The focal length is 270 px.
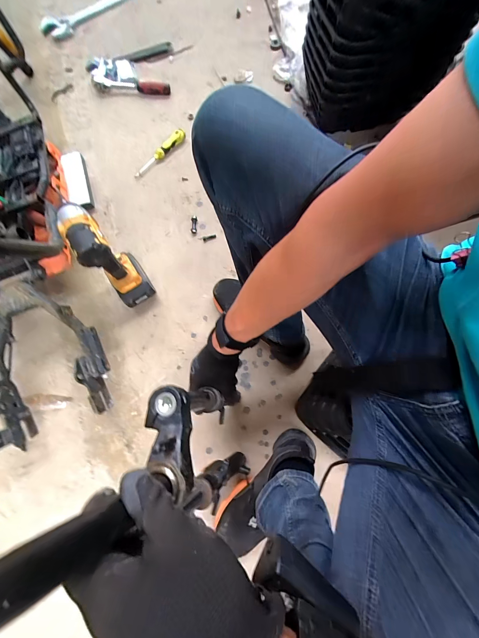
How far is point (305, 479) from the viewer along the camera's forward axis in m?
0.47

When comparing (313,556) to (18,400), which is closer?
(313,556)

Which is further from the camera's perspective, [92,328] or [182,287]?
[182,287]

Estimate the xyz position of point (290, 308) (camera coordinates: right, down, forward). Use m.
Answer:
(0.059, -0.012, 0.314)

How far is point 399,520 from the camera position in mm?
271

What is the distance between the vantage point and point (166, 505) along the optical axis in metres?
0.18

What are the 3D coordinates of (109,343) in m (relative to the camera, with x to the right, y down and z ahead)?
(-0.328, 0.063, 0.685)

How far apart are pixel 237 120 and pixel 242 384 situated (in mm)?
516

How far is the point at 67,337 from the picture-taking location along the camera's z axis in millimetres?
696

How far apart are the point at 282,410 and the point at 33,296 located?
1.978 feet

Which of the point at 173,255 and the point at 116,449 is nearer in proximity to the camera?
the point at 116,449

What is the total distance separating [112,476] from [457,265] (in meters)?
0.73

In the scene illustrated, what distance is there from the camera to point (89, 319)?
2.286 feet

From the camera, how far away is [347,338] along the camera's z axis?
34.5 centimetres

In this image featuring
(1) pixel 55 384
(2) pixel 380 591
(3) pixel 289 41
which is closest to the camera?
(2) pixel 380 591

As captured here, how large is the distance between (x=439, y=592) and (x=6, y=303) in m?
0.80

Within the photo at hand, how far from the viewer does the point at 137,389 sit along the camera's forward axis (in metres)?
0.66

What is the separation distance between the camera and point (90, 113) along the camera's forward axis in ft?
2.89

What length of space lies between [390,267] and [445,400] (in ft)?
0.47

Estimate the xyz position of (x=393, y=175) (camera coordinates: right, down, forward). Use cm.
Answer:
(11.0, -10.3, 19.4)

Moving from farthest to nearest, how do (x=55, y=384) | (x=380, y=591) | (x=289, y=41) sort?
(x=289, y=41) > (x=55, y=384) > (x=380, y=591)

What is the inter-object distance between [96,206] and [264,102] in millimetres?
670

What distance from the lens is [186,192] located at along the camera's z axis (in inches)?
31.07
